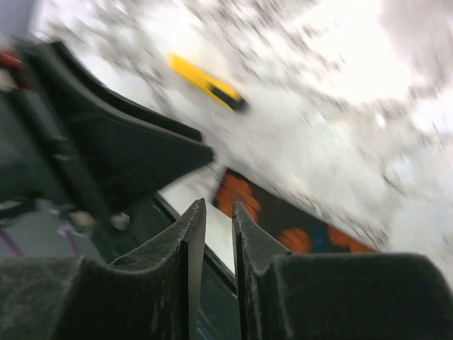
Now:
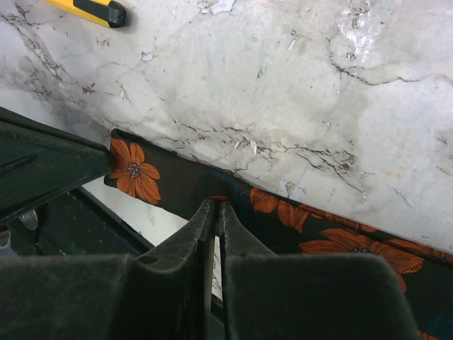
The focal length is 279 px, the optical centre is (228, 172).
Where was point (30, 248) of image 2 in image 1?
[109, 240]
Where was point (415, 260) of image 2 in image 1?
hidden
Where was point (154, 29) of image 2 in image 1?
[261, 118]
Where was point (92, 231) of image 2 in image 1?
hidden
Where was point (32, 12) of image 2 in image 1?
[168, 79]
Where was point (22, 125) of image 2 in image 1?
moved
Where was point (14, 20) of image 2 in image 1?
[150, 79]
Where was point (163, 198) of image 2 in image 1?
hidden
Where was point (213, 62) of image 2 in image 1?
[298, 150]
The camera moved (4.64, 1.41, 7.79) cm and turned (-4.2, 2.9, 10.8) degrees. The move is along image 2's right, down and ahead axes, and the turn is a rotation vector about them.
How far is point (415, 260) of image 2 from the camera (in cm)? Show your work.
Match in image 1: hidden, so can't triangulate
Depth by eye ~ 11.4 cm
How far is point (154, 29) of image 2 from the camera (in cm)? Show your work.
Match in image 1: (261, 118)
Lens distortion: small
Without the rotation = (261, 118) rotated by (4.2, -2.9, -10.8) degrees = (235, 93)
Shift in x = 235 - 154 = 81 px
Pixels from centre = 235 - 228 = 7 px
Depth = (focal length * move right - pixels from centre * move ahead) / shift = (279 * 4.64 - 7 * 7.79) / 81 = (1294.56 - 54.53) / 81 = 1240.03 / 81 = 15.3 cm
